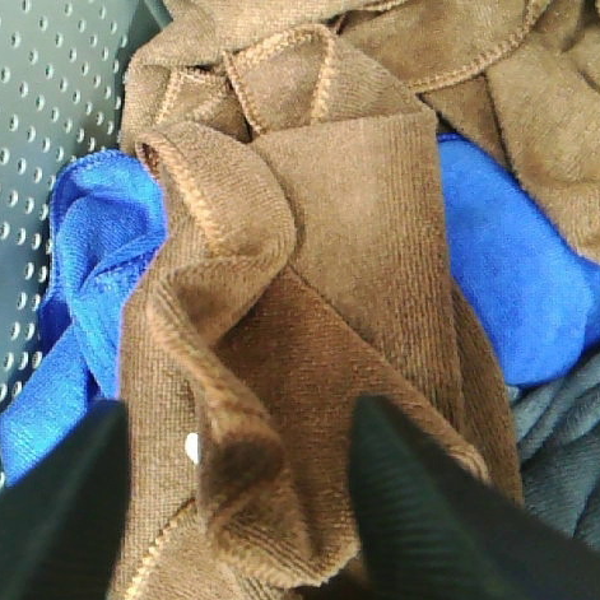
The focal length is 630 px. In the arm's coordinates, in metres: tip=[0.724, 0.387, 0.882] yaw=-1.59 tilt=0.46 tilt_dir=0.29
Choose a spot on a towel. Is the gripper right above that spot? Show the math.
Towel: pixel (343, 256)
Where the gripper would land: (236, 443)
Offset right in the image ~ 0.023 m
Offset up in the image ~ 0.042 m
Image right, in the arm's axes = (cos(yaw), sin(yaw)) = (cos(-1.59), sin(-1.59)) = (-0.019, -1.000)
Image up, in the arm's axes = (-sin(yaw), cos(yaw)) = (1.000, -0.019)
Move = offset right * image right + offset up * image up = 0.023 * (-0.019, -1.000) + 0.042 * (1.000, -0.019) = (0.042, -0.024) m
Target = tip + move = (0.724, 0.387) + (0.042, -0.024) = (0.766, 0.363) m
Length of the move = sqrt(0.042**2 + (-0.024)**2) = 0.048 m
Lined up (within 0.02 m)? 0.048 >= 0.02, so no
